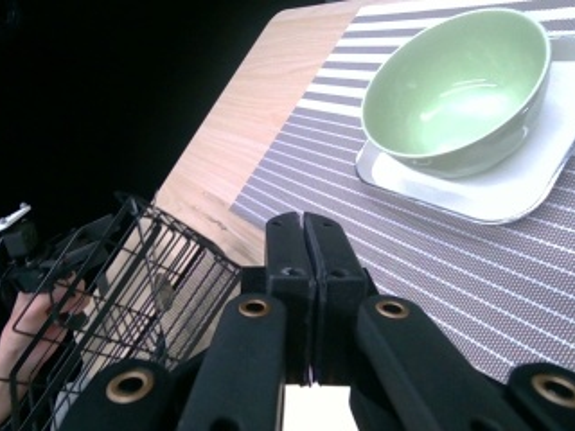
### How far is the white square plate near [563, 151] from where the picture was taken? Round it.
Roughly 27 cm from the viewpoint.

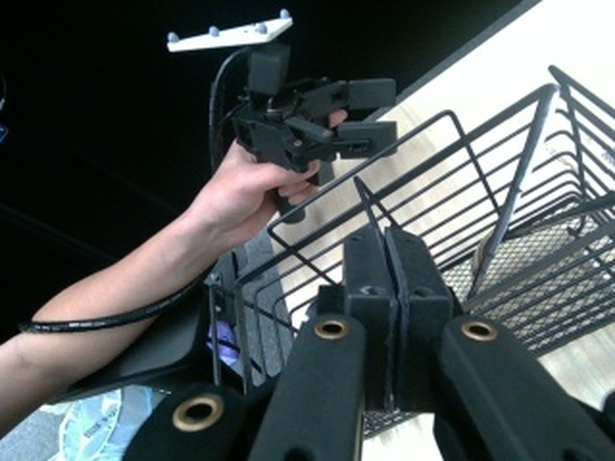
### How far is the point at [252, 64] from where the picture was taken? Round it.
Roughly 30 cm from the viewpoint.

